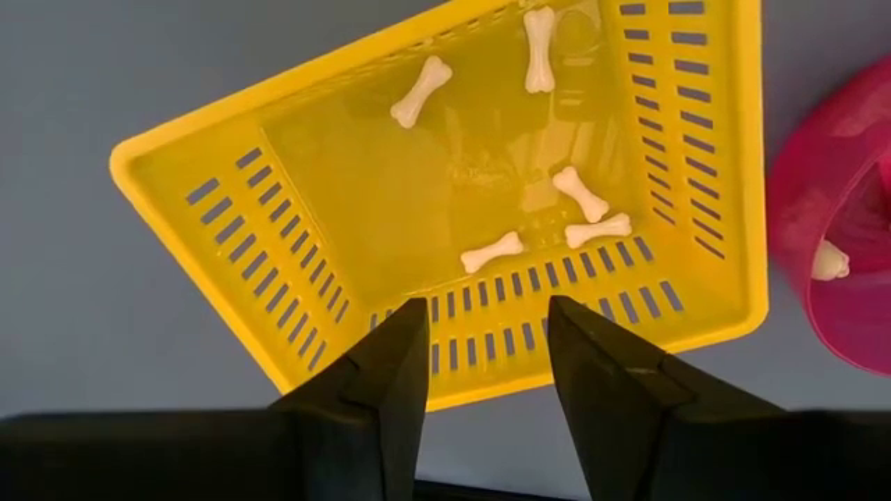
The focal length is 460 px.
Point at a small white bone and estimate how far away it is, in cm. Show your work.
Location: (435, 77)
Opposite edges: (397, 120), (443, 63)
Size in pixels = √((443 - 397)² + (120 - 63)²) = 73 px
Actual size ≈ 2.4 cm
Distance = focal length × actual size / size in pixels = 460 × 2.4 / 73 = 15.1 cm
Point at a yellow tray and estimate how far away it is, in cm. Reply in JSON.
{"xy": [316, 209], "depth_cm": 17.7}
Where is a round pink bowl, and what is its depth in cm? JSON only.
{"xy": [830, 174], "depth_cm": 13.6}
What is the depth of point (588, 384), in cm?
8.3
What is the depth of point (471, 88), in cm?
15.3
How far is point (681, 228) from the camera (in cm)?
15.0
